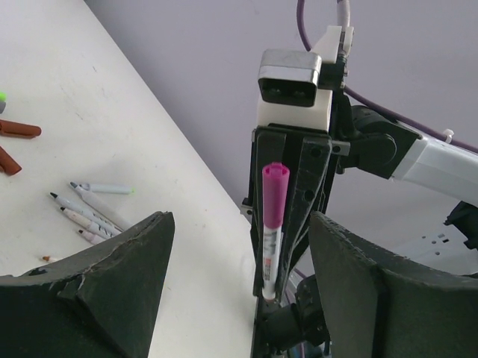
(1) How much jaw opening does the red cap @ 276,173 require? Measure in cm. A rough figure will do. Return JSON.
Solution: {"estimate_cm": 1}
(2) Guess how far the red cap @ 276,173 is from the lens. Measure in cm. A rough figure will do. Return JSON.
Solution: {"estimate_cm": 13}
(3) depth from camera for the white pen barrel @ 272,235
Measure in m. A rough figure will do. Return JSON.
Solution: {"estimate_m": 0.16}
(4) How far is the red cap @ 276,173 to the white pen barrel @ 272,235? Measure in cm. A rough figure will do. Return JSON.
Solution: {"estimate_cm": 4}
